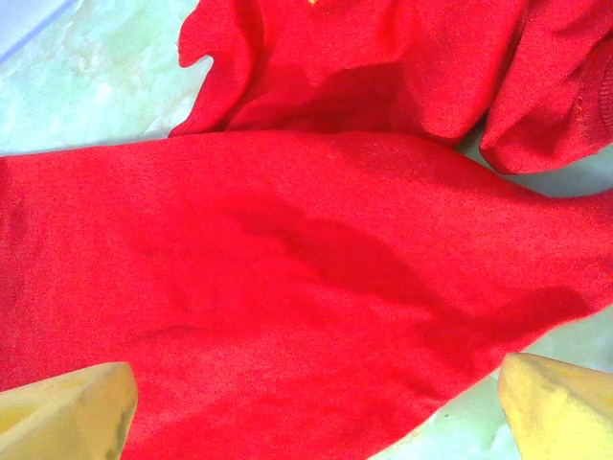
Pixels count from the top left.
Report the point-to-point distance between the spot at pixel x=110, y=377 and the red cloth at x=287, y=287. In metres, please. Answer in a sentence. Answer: The Euclidean distance from the spot at pixel x=110, y=377 to the red cloth at x=287, y=287 measures 0.125 m.
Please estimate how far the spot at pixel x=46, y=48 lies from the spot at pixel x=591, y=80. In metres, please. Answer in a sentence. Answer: The spot at pixel x=46, y=48 and the spot at pixel x=591, y=80 are 0.437 m apart.
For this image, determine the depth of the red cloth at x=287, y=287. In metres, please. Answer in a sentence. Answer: The distance between the lens and the red cloth at x=287, y=287 is 0.205 m.
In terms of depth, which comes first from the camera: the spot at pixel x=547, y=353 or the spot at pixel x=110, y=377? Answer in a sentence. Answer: In the comparison between the spot at pixel x=547, y=353 and the spot at pixel x=110, y=377, the closer to the camera is the spot at pixel x=110, y=377.
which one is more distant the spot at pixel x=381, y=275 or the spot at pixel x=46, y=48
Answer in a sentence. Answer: Between the spot at pixel x=381, y=275 and the spot at pixel x=46, y=48, the one lying at greater depth is the spot at pixel x=46, y=48.
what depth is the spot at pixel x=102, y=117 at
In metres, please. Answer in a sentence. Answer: From the viewpoint of this photo, the spot at pixel x=102, y=117 is 0.305 m away.
